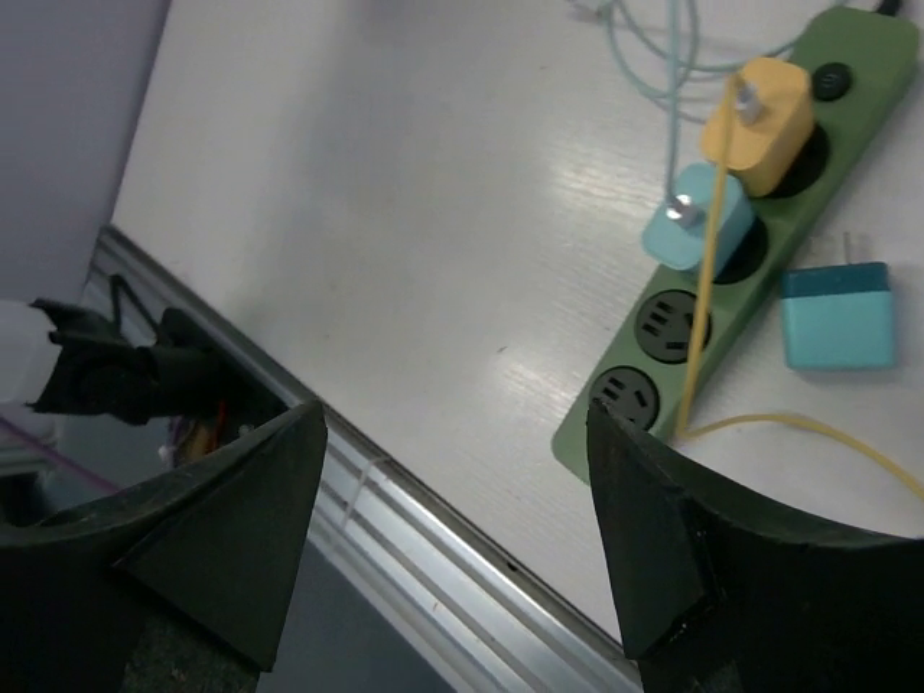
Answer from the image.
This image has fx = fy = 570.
[request] A person stands in front of the camera, facing it. Which of their hands, left or right, is farther from the teal plug at (839, 311)?
[reply] right
[request] If a plate must go to the left of both the socket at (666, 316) and the teal plug at (839, 311) in the image, which one must it go beside, the teal plug at (839, 311) or the socket?
[reply] the socket
[request] Turn the image a quarter turn counterclockwise. Which of the teal plug at (839, 311) or the yellow plug at (771, 130) would then be further left?
[reply] the yellow plug
[request] Sweeping a ruler's edge top-to-bottom across the picture, which object does it meet first, the socket or the green power strip?
[reply] the green power strip
[request] Project the centers of the socket and the green power strip onto the image's horizontal axis. Which end of the resulting interval, right or left, comes from the socket?
[reply] left
[request] Suppose a check flags an error unless the yellow plug at (771, 130) sits right of the gripper from the camera's view. Would the check pass?
[reply] yes
